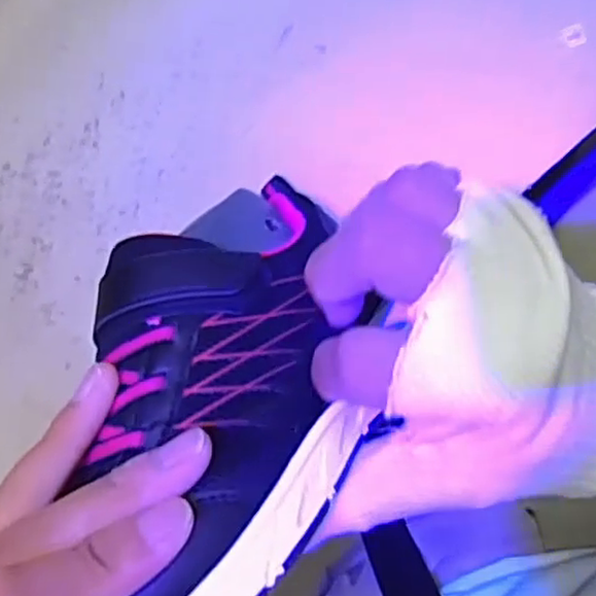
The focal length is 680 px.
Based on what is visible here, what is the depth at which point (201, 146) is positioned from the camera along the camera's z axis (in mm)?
341

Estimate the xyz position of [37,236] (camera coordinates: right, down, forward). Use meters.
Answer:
(-0.136, -0.033, 0.362)

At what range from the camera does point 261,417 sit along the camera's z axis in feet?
0.746

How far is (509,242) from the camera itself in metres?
0.225

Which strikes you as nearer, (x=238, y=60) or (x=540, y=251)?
(x=540, y=251)

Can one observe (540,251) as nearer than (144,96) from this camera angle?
Yes

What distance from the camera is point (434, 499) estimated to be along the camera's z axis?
0.239 metres

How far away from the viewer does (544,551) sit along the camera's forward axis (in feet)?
1.364

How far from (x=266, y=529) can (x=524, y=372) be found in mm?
88

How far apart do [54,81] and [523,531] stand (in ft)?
1.193

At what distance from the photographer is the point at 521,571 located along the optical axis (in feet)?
1.320

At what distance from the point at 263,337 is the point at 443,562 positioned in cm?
25.3

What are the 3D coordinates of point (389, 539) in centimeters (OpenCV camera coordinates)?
(5.6, 14.4, 43.4)

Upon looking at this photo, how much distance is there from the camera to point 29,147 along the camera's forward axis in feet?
1.165

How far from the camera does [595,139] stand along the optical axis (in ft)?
1.594

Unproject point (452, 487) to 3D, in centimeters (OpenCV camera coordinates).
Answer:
(5.2, 6.3, 23.8)

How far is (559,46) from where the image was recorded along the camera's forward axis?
0.301 metres

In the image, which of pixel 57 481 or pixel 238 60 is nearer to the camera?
pixel 57 481

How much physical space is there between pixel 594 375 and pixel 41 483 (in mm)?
180

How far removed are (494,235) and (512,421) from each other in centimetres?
6.0

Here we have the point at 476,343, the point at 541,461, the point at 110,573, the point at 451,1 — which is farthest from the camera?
the point at 451,1

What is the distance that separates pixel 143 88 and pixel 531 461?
9.87 inches

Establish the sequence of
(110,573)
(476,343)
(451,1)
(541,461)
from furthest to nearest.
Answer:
(451,1) → (541,461) → (476,343) → (110,573)
